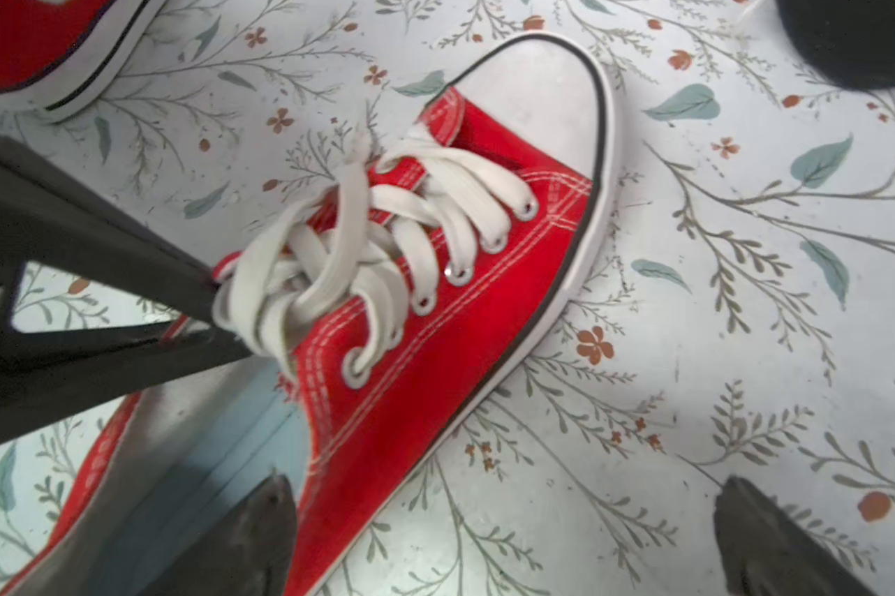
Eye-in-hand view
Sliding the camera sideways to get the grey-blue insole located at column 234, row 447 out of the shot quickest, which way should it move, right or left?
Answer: Right
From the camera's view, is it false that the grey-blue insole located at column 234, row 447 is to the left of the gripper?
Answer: No
